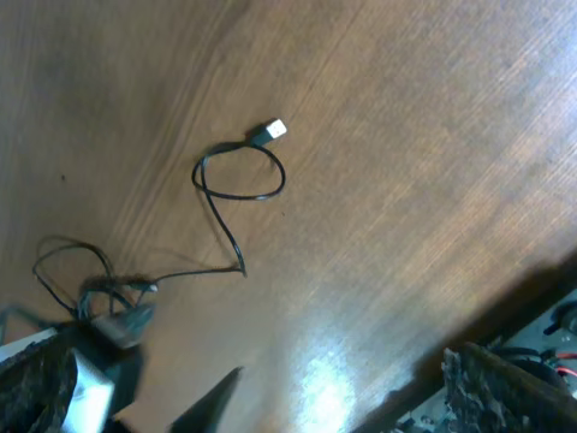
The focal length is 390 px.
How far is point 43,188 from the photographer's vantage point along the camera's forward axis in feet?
1.379

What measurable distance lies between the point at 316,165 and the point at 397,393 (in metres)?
0.256

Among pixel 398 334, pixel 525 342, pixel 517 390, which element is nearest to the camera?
pixel 517 390

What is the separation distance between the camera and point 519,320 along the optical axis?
1.054ft

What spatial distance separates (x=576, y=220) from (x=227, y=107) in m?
0.285

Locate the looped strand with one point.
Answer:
(239, 175)

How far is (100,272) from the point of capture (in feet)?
1.478

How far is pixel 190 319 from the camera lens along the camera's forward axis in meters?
0.442

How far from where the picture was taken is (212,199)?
371mm

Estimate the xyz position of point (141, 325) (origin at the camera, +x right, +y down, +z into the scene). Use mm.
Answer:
(-128, 95, 332)

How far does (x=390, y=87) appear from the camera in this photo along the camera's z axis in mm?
295

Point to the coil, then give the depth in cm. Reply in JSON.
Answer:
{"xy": [114, 289], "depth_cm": 45.5}

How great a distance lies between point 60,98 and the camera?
0.368 m

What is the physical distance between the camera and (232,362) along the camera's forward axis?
45.3 cm

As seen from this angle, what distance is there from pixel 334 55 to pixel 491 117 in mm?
121

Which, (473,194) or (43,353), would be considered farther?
(473,194)

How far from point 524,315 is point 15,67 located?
52.5 cm

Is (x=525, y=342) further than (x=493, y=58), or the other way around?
(x=525, y=342)

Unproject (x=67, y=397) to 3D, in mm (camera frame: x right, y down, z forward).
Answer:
(-53, 43, 90)
